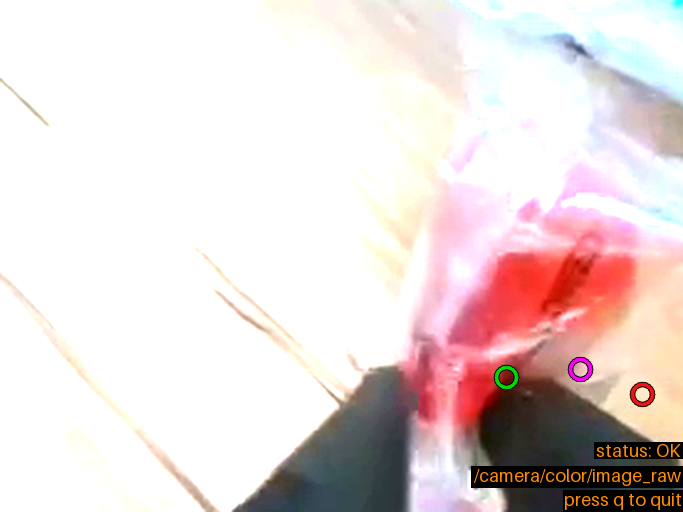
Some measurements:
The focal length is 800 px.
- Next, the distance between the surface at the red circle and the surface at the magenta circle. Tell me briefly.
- Roughly 0.7 cm in a straight line.
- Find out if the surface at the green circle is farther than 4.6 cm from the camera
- Yep.
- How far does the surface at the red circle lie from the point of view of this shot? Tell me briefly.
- Close to 8.5 cm.
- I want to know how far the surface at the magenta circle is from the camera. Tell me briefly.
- The depth is 8.7 cm.
